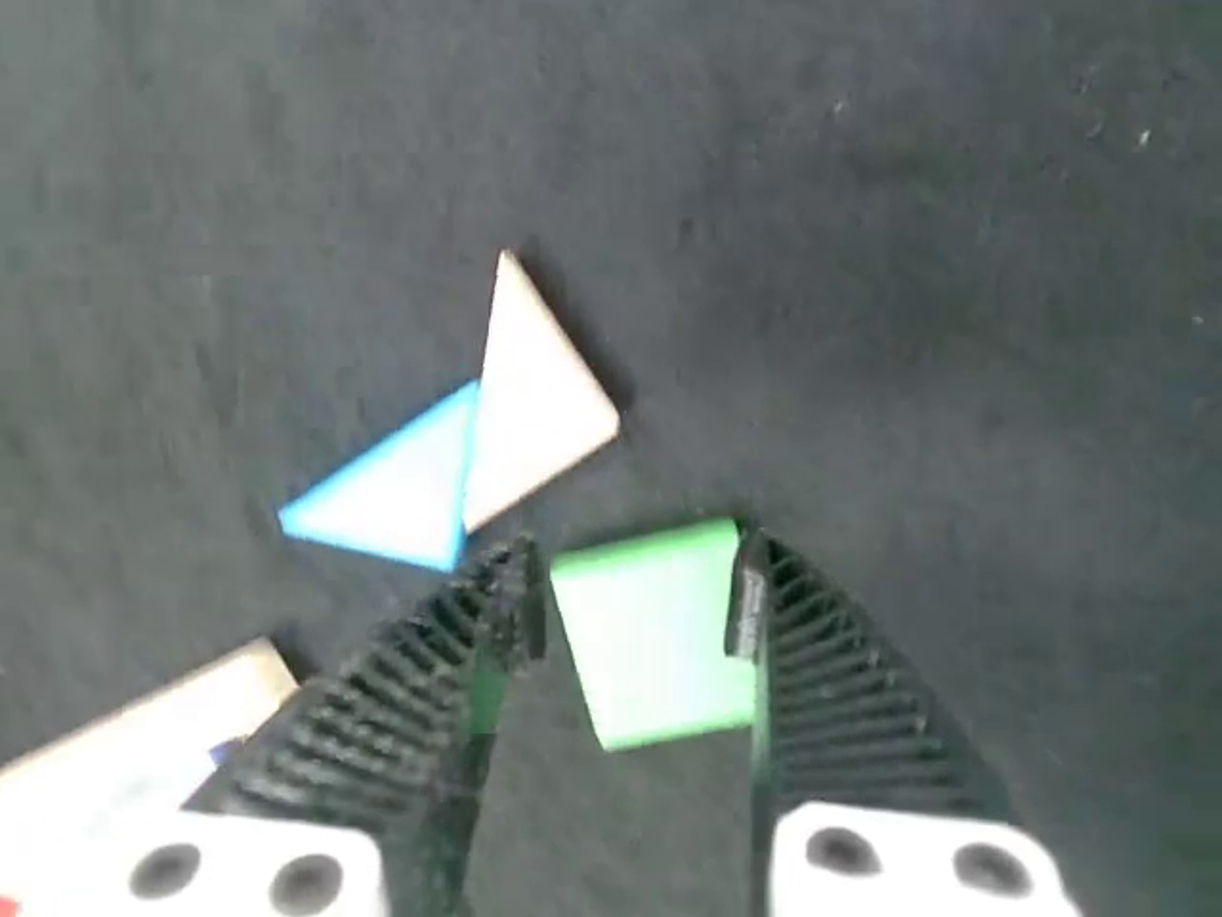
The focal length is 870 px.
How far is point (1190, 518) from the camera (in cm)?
15.1
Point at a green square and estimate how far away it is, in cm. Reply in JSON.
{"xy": [659, 656], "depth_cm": 15.9}
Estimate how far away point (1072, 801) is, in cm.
16.7
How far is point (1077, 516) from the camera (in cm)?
15.4
